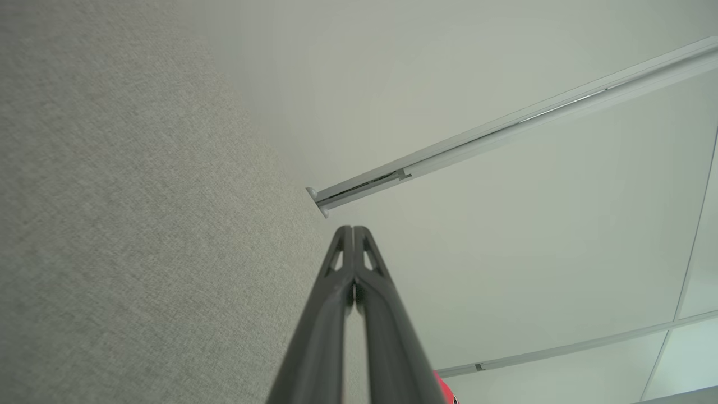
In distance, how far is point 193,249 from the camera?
0.185 metres

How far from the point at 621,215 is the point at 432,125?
2.095 ft

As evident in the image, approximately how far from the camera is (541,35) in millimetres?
557

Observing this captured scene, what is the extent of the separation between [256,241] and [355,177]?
0.523 metres

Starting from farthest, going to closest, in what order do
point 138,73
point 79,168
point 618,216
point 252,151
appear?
1. point 618,216
2. point 252,151
3. point 138,73
4. point 79,168

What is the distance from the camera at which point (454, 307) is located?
1011 millimetres

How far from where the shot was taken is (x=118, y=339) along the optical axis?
0.418ft

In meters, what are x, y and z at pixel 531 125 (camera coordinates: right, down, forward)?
(0.417, -0.213, 0.659)

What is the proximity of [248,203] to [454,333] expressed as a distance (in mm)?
1081

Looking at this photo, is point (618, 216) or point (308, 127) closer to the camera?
point (308, 127)

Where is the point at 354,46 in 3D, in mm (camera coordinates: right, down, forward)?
(-13, -360, 583)

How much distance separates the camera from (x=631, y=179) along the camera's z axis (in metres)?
0.718

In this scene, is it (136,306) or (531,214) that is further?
(531,214)

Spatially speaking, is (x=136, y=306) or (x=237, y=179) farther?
(x=237, y=179)

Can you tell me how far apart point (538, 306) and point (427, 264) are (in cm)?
47.5

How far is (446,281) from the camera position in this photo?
0.943 meters

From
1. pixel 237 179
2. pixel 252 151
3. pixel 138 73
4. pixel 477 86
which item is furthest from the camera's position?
pixel 477 86

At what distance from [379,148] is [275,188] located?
43.1 centimetres

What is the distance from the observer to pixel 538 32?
1.820ft

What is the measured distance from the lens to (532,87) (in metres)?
0.614

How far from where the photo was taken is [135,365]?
13.0 centimetres

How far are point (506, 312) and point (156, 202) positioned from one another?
1146 mm

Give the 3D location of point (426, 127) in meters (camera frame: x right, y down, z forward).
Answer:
(0.161, -0.212, 0.671)
